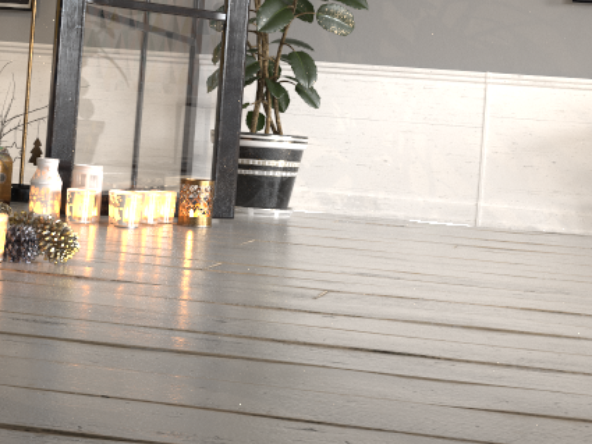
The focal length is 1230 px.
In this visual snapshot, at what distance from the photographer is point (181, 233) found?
3475 millimetres

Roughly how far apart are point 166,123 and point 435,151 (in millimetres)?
1349

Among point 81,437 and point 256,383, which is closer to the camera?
point 81,437

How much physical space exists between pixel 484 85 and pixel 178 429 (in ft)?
12.1

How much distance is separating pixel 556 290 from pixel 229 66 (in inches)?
62.5

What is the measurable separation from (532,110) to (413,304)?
8.44 feet

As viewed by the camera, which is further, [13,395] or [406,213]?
[406,213]

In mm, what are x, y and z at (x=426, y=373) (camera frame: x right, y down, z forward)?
(173, 199, 1638)

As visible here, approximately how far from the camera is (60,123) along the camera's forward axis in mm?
3659

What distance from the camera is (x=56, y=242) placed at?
2.51 meters

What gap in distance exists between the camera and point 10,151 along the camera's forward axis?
518 centimetres

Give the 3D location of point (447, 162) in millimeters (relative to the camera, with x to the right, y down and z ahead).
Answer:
(595, -235, 4806)

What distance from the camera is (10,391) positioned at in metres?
1.36

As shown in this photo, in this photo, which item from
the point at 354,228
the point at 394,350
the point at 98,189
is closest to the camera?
the point at 394,350

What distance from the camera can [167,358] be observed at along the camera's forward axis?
1632mm

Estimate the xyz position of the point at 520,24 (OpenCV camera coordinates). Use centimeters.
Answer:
(87, -77, 472)

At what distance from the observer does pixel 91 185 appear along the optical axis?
358cm

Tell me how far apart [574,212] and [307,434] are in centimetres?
362

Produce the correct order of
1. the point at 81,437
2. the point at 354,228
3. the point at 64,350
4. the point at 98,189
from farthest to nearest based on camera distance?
1. the point at 354,228
2. the point at 98,189
3. the point at 64,350
4. the point at 81,437

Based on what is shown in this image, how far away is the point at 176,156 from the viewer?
12.8ft

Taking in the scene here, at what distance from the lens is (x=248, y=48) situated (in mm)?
4947

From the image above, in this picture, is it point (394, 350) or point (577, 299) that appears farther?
point (577, 299)

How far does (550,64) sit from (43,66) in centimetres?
208
